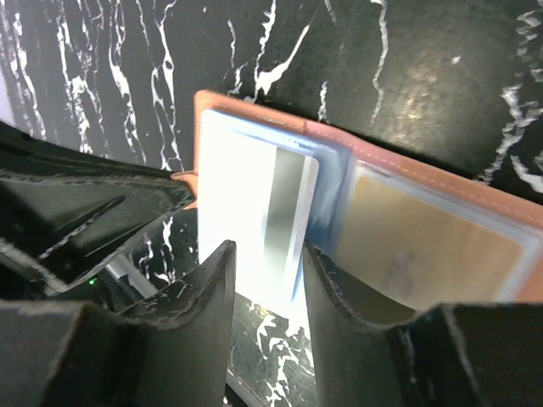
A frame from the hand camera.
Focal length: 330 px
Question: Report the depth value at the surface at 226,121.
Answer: 0.145 m.

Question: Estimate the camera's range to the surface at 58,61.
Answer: 0.296 m.

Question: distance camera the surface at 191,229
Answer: 0.228 m.

